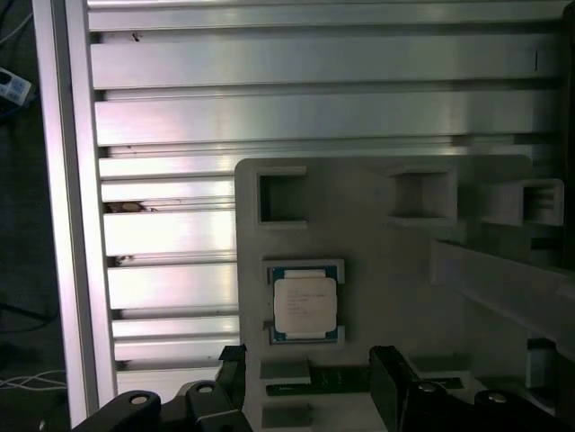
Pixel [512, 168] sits 25.7 centimetres from the camera.
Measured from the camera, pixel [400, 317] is 26.4 centimetres away.
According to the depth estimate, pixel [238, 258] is 25.7 centimetres from the camera.
